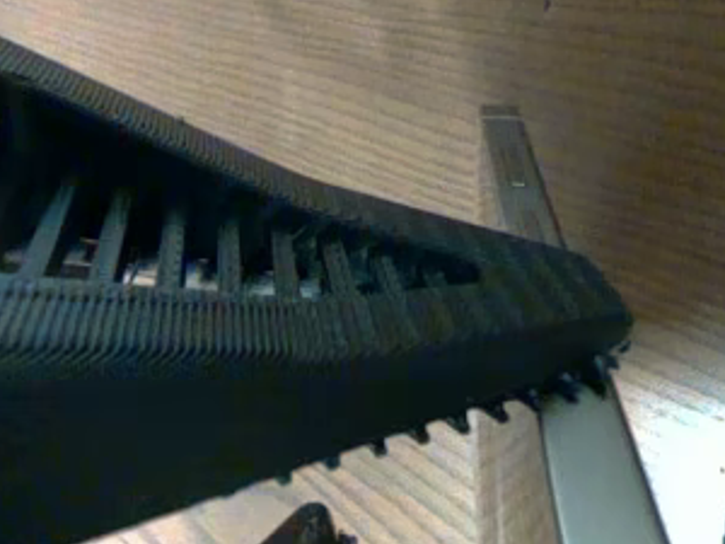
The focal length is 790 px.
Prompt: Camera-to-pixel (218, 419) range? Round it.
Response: 2 in

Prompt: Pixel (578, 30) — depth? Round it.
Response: 7 in

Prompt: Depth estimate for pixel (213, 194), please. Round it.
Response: 3 in

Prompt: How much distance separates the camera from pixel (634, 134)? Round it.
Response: 7 in

